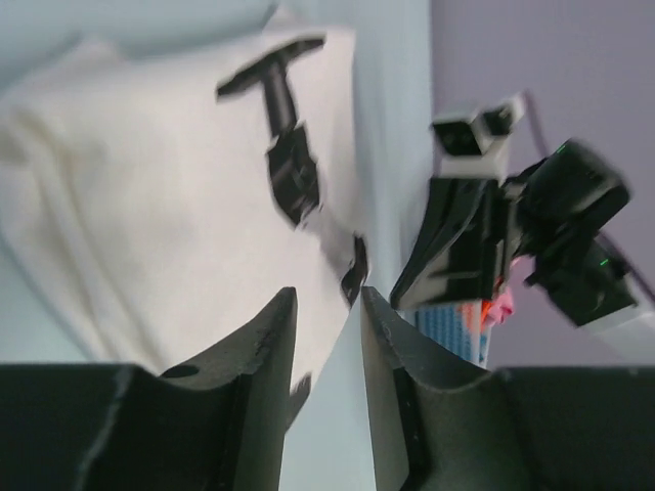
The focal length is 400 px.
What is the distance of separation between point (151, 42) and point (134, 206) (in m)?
0.08

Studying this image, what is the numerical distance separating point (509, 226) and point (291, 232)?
178mm

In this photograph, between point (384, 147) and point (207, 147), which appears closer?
point (207, 147)

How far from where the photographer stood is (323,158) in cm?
29.3

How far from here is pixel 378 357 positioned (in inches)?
3.43

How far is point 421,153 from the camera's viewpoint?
0.65 m

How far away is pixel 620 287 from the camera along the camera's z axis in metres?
0.35

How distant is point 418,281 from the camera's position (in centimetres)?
30.3

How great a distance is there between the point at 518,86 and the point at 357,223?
1.597 ft

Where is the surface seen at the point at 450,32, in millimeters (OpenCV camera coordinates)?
(206, -356, 680)

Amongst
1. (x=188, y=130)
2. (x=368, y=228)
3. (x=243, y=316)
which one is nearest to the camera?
(x=188, y=130)

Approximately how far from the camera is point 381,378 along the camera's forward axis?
0.08m

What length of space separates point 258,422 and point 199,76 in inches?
6.52

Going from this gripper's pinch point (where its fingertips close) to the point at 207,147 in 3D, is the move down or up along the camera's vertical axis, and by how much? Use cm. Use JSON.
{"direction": "up", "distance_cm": 6.2}

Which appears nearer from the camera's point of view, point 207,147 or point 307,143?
point 207,147

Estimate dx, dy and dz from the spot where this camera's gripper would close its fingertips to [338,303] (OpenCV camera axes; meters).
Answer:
(0.008, 0.033, 0.175)

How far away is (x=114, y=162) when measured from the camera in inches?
5.89

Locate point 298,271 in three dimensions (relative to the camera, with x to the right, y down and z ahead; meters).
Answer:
(-0.021, 0.020, 0.266)

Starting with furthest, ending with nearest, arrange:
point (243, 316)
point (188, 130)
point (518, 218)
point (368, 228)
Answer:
point (368, 228)
point (518, 218)
point (243, 316)
point (188, 130)

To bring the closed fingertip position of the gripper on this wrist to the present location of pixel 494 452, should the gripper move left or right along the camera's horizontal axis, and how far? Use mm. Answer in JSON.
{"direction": "right", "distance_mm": 17}

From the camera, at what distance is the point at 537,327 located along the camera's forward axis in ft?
2.67

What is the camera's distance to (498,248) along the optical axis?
32.0cm

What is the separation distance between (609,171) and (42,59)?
0.39 m

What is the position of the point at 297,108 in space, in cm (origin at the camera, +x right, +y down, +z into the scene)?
(-2.1, -8.6, 26.0)

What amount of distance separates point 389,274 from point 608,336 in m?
0.25

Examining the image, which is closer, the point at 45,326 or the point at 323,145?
the point at 45,326

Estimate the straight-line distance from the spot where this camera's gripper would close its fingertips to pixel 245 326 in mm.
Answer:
52
